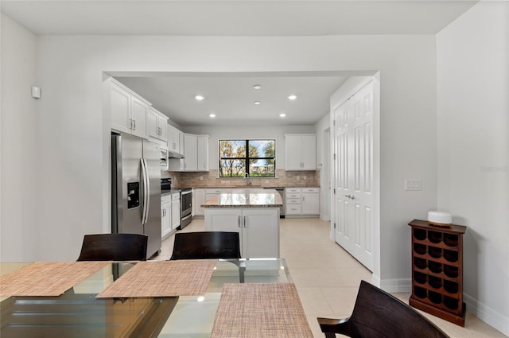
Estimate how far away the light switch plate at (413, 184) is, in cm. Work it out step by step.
Edges: (404, 184), (421, 184)
True span ≈ 18.0 cm
Span in the image = 421 - 404 = 17 px
Focal length ≈ 240 px
Distance from the camera = focal length * true span / span in the image = 240 * 18.0 / 17 = 254.1 cm
